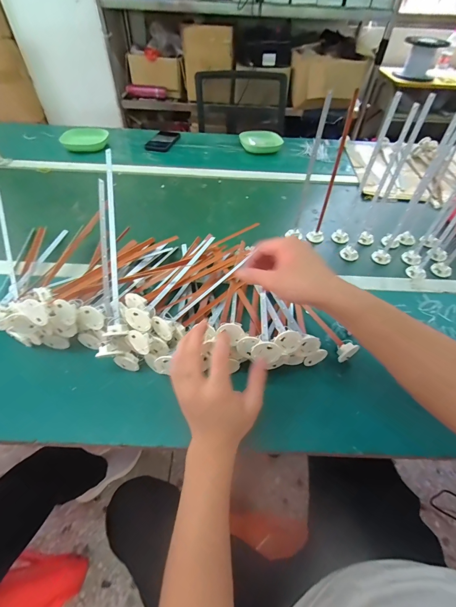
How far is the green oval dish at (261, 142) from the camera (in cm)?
98.7
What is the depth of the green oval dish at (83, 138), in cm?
95.9
